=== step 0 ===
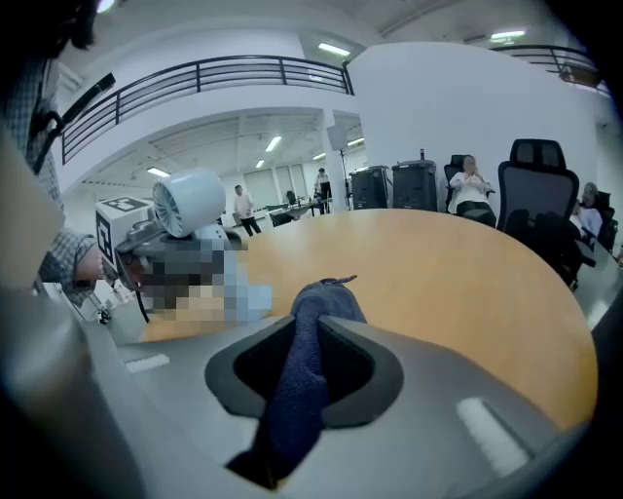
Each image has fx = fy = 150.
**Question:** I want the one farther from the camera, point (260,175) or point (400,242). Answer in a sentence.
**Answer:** Point (260,175) is further away.

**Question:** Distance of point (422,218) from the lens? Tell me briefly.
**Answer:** Roughly 0.45 m from the viewpoint.

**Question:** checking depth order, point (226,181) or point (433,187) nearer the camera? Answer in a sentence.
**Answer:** I'd say point (433,187).

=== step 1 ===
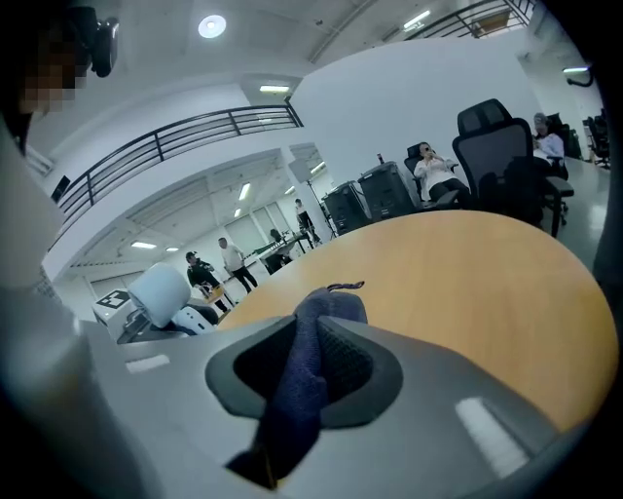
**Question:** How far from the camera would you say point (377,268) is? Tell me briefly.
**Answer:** Around 0.37 m.

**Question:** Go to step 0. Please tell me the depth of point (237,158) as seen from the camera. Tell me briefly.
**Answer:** Somewhere near 3.68 m.

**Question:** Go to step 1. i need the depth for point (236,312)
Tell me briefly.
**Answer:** 0.52 m from the camera.

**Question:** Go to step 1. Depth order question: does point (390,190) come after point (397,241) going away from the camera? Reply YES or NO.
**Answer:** YES

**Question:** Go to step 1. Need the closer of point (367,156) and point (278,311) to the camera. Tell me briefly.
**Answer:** Looks like point (278,311).

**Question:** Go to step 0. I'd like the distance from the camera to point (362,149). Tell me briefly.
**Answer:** 3.98 m.

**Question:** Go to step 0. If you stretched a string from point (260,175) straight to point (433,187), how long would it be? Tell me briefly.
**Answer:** Roughly 4.75 m.

